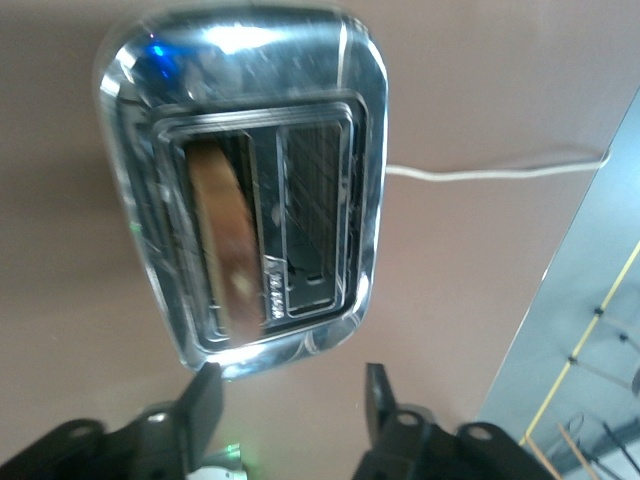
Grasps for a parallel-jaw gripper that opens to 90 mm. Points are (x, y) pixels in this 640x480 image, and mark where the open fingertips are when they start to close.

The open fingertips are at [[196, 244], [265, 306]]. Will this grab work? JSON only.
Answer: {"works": false, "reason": "finger_hits_object"}

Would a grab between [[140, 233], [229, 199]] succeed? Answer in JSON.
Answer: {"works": false, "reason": "finger_hits_object"}

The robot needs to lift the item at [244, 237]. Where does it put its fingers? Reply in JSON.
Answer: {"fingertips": [[196, 307], [274, 269]]}

